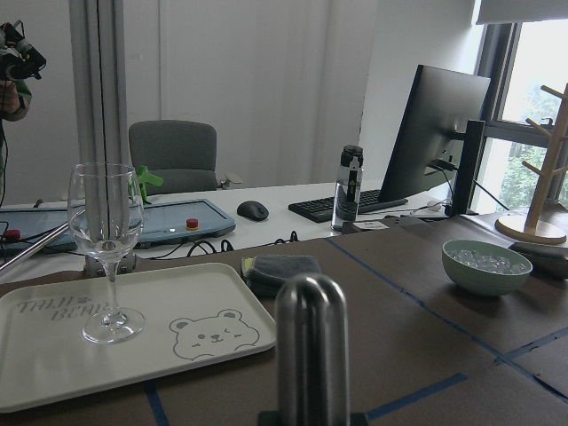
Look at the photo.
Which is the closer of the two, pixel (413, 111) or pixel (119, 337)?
pixel (119, 337)
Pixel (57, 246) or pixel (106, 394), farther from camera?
pixel (57, 246)
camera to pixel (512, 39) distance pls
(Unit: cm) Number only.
256.7
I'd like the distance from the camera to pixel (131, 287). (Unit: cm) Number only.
59.1
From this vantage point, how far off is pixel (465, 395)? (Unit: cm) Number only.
44.2
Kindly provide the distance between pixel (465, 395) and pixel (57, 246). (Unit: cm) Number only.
83.9
